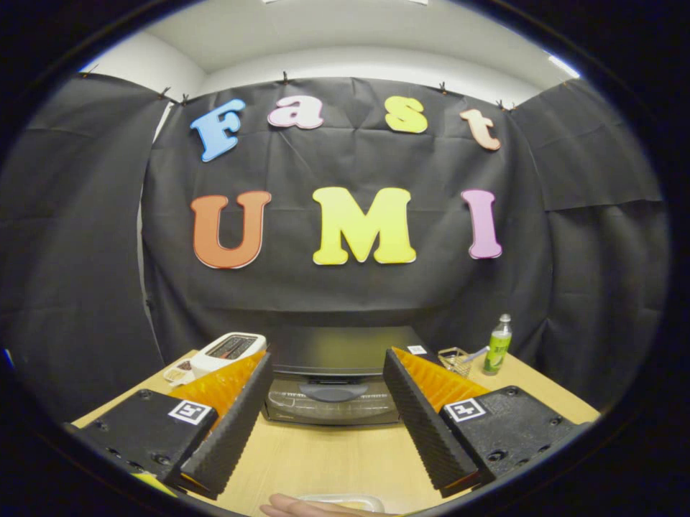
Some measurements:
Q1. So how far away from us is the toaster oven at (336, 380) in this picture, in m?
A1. Around 0.320 meters

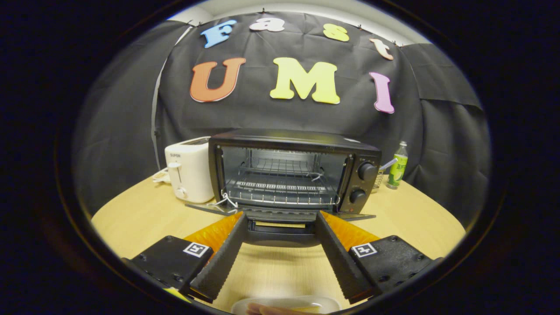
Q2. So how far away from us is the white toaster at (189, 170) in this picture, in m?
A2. Around 0.267 meters

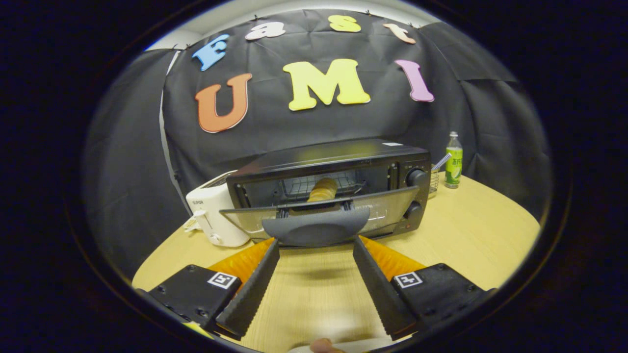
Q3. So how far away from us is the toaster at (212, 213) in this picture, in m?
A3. Around 0.263 meters

